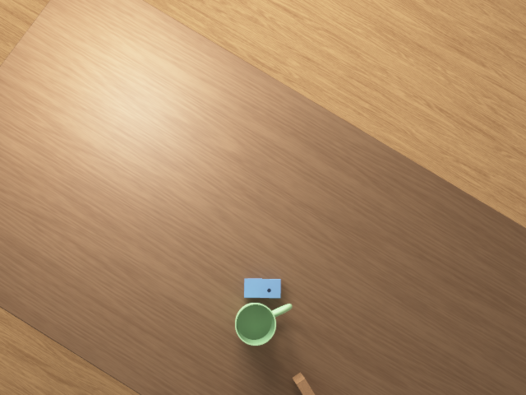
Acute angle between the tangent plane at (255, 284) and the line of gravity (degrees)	90°
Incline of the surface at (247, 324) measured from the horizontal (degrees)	0°
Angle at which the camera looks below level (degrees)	80°
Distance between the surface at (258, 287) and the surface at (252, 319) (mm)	61 mm
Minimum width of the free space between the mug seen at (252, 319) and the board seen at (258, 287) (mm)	9 mm
